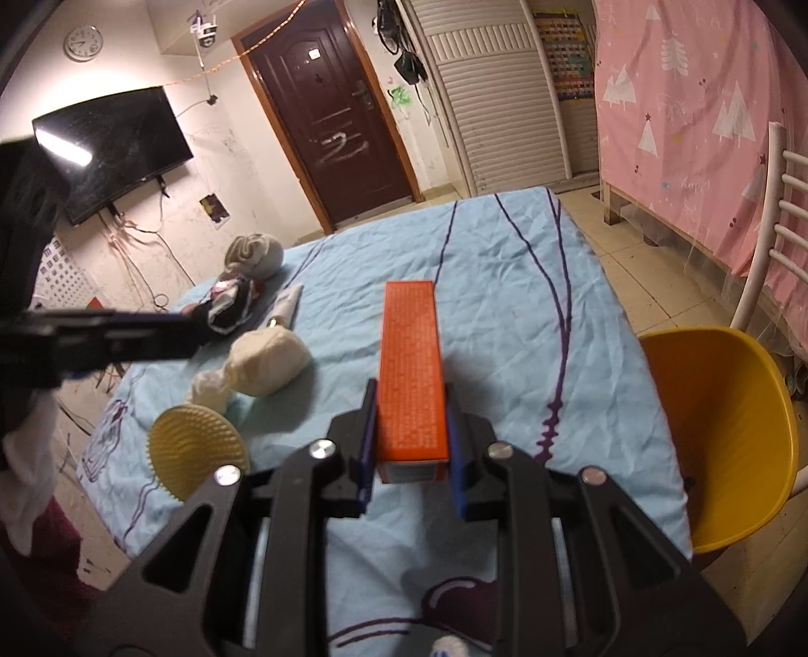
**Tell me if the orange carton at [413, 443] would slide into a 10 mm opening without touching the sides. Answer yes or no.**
no

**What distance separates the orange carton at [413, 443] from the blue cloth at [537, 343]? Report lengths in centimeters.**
9.0 cm

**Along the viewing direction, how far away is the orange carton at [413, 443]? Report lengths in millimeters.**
93 mm

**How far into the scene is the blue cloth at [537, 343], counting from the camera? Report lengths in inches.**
5.9 in

